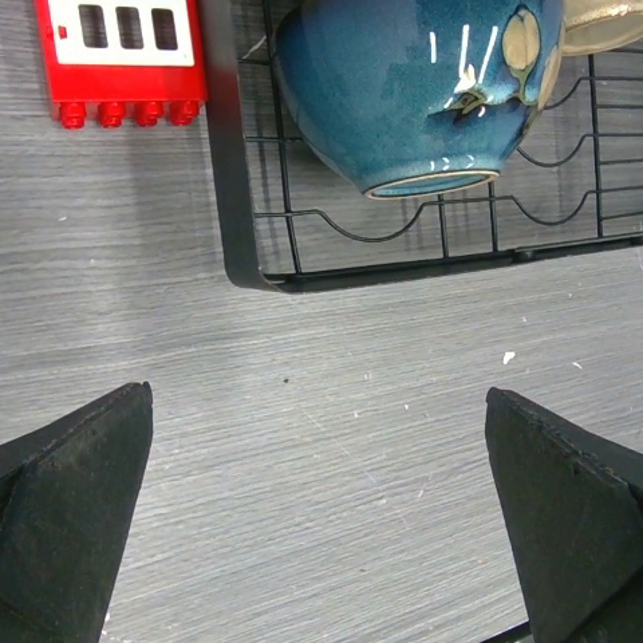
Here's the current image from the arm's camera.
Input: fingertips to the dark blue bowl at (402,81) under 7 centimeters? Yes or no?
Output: No
